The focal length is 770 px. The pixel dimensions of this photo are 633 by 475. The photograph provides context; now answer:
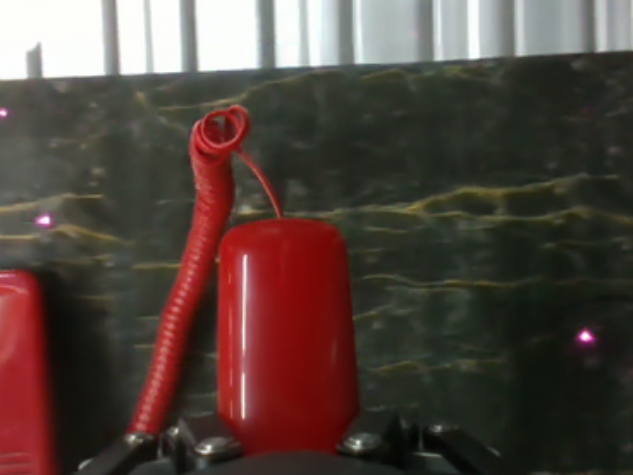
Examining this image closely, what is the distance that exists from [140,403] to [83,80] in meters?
0.167

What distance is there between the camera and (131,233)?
395 mm

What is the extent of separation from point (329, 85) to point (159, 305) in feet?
0.464

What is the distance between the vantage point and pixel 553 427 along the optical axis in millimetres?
394

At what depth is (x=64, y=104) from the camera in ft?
1.288

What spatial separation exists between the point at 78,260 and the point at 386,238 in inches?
6.19

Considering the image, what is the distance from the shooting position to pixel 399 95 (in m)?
0.388

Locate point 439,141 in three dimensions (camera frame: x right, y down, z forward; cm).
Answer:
(6.2, -4.8, 38.9)

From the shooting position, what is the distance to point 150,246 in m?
0.395

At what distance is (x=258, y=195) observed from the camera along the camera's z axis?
39.2 cm

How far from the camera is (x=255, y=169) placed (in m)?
0.381

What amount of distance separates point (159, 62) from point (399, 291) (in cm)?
16.8

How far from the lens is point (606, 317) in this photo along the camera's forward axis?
391 millimetres

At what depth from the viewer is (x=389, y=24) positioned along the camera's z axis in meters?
0.388

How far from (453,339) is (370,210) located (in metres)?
0.077

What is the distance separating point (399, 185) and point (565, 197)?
3.21 inches

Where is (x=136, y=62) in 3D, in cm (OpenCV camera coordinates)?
(-9.2, -8.9, 39.1)

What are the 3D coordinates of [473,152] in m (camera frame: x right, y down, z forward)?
(0.079, -0.043, 0.388)
